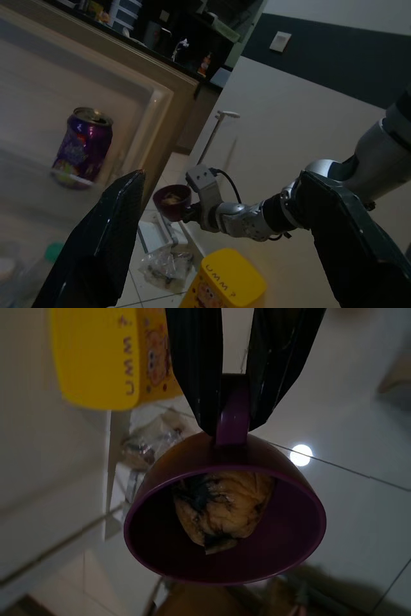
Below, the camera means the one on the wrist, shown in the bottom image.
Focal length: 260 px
> Estimate how far pixel (181,570) lies from pixel (134,320) in the physical scene.
Around 408 mm, point to point.
> In this picture, how far from the camera is pixel (189,345)?
68 mm or so.
> Which one is more in the foreground, pixel (337,493) or pixel (205,578)?
Closer: pixel (205,578)
> Let me know how far beyond pixel (181,570) pixel (134,320) sits along the viewing direction.
My estimate is 261 mm.
> Estimate how far from the lens pixel (256,467) is.
The depth is 86 mm.
> what is distance of pixel (193,341) to the camera
Roughly 67 mm.
